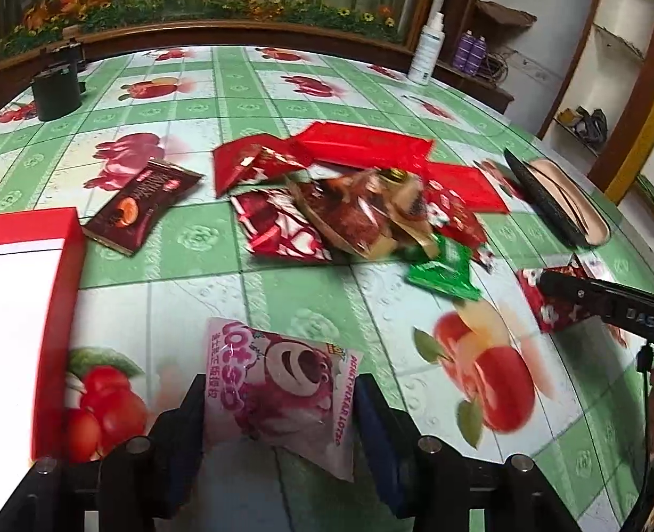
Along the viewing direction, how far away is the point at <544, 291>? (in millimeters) That's 210 millimeters.
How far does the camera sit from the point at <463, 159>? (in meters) Depth: 0.350 meters.
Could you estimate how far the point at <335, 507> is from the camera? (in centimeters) Around 9.9 centimeters.
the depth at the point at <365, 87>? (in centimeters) Depth: 46.0 centimeters.
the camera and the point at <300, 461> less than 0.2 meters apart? Yes.
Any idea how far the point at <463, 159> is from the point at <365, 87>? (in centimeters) Roughly 21.1 centimeters.
